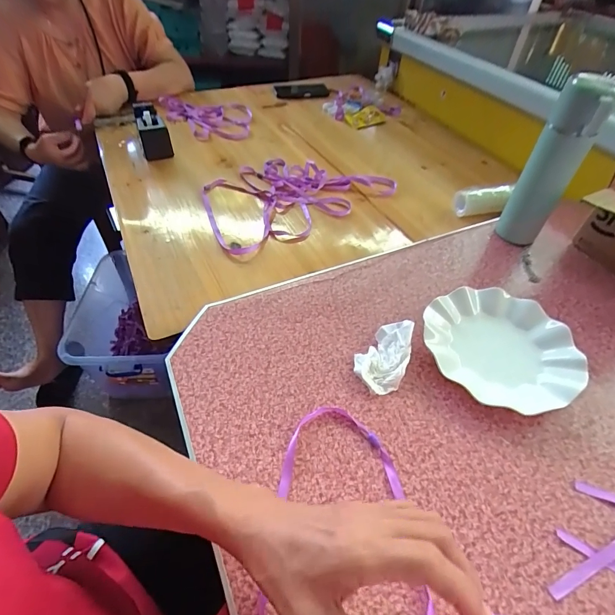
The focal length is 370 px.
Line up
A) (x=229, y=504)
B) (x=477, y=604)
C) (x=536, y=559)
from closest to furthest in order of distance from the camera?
1. (x=477, y=604)
2. (x=229, y=504)
3. (x=536, y=559)

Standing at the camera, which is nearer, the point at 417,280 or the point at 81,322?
the point at 417,280

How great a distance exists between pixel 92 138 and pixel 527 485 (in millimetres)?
1147

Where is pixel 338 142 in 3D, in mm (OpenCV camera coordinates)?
(82, -432, 973)

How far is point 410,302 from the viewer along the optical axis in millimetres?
528

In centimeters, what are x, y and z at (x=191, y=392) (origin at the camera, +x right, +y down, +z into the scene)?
(-13.4, 9.8, 42.6)

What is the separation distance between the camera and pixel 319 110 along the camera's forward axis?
96.7 centimetres

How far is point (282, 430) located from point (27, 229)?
3.825ft

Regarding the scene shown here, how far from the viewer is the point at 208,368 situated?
0.45m

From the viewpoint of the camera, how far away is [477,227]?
25.34 inches

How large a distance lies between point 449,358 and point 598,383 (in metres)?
0.18

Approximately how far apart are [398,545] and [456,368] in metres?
0.27

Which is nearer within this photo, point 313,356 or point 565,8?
point 313,356

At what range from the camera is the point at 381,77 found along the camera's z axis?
105.9cm

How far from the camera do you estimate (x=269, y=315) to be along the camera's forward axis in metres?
0.51

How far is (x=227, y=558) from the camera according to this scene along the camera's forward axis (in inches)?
12.56

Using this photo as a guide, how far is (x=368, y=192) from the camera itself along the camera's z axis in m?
0.76

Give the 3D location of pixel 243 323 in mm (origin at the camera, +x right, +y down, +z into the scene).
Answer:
(-86, 21, 497)

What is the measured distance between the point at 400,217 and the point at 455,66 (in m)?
0.78

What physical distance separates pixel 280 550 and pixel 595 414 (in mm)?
391

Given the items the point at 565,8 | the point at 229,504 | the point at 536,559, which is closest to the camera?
the point at 229,504

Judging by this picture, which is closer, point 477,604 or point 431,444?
point 477,604

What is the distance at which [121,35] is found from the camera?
3.677ft
